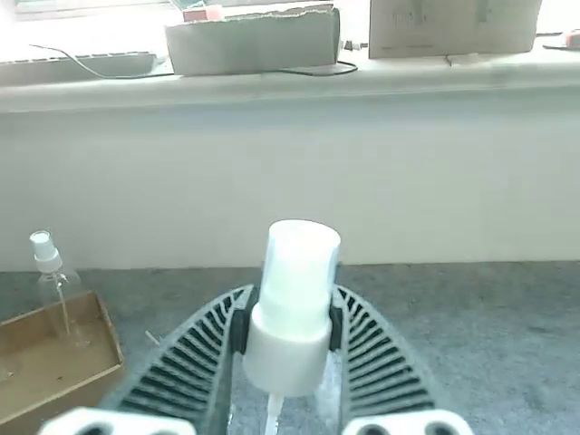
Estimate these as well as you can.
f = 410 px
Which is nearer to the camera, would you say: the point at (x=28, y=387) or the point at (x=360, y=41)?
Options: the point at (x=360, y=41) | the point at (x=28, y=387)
the point at (x=28, y=387)
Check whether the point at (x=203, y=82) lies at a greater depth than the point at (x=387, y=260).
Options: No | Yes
No
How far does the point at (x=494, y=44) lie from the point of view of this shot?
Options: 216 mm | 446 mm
446 mm
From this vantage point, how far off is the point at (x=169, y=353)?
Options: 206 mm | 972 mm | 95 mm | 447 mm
95 mm
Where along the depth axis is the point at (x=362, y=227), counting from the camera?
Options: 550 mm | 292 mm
550 mm
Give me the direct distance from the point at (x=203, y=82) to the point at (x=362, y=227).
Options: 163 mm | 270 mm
270 mm
